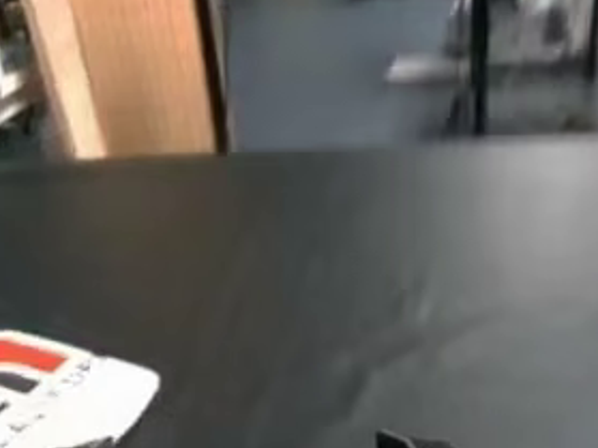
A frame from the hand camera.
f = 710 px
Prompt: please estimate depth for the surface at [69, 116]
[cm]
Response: 123 cm

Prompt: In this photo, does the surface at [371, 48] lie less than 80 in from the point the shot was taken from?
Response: No

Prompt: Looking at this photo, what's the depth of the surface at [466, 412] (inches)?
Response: 14 in

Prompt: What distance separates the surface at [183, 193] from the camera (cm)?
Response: 61 cm

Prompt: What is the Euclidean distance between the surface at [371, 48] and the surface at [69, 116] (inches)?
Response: 128 in

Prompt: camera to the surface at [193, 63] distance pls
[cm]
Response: 201 cm

